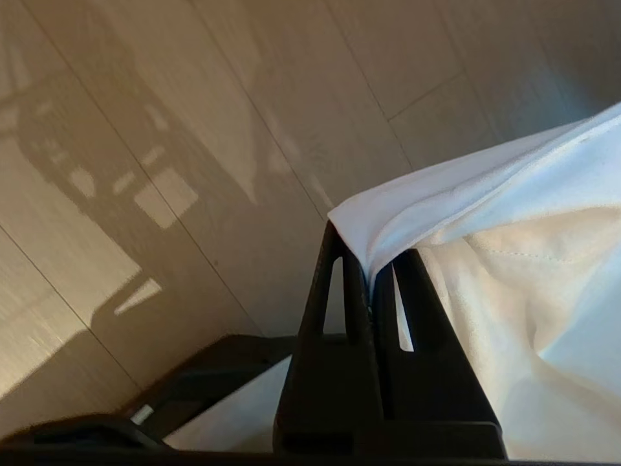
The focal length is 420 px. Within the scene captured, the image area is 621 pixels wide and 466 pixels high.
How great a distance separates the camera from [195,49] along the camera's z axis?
68.5cm

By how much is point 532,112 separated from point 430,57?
0.958 ft

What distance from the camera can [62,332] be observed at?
0.677 meters

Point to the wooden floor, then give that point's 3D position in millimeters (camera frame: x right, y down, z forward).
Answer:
(104, 194), at (-329, -62, 680)

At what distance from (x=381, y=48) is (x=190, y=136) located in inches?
14.99

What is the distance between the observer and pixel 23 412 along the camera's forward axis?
26.31 inches

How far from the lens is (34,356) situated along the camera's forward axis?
0.666m

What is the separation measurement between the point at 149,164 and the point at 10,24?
26.3 cm

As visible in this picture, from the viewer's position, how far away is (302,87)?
2.424 ft

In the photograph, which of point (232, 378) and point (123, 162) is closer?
point (232, 378)

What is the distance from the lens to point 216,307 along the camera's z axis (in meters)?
0.745

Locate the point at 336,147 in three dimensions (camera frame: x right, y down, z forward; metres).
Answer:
(0.048, -0.157, 0.772)

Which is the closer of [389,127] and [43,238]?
[43,238]

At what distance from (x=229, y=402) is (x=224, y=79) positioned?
503 millimetres

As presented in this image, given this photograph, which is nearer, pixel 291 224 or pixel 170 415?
pixel 170 415

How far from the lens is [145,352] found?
723 mm

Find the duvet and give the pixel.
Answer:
(590, 259)

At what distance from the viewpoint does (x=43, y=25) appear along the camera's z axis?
2.052ft

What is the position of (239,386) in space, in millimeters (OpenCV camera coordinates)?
(-86, 188, 514)
